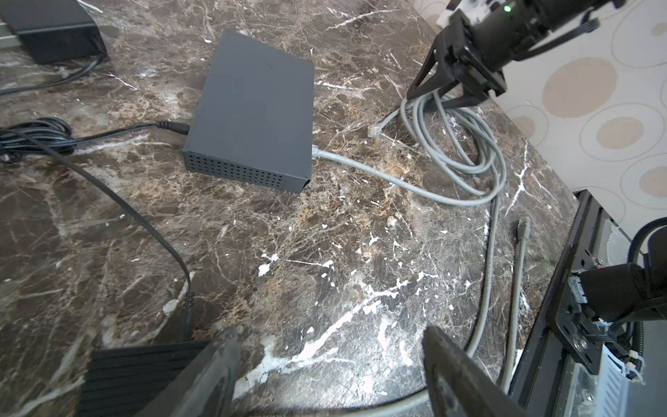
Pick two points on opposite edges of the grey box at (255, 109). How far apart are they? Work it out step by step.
Physical size ≈ 10.1 cm
Endpoints: (200, 98), (312, 121)
Size in pixels = √((312 − 200)² + (121 − 98)²) = 114 px
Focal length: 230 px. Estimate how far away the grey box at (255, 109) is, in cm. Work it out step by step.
Distance = focal length × physical size ÷ size in pixels = 230 × 10.1 ÷ 114 = 20.4 cm
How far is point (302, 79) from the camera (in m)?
0.261
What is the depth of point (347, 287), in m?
0.208
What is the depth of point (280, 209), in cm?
21.5
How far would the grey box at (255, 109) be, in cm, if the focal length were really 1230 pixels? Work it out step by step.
Distance = focal length × physical size ÷ size in pixels = 1230 × 10.1 ÷ 114 = 109.0 cm
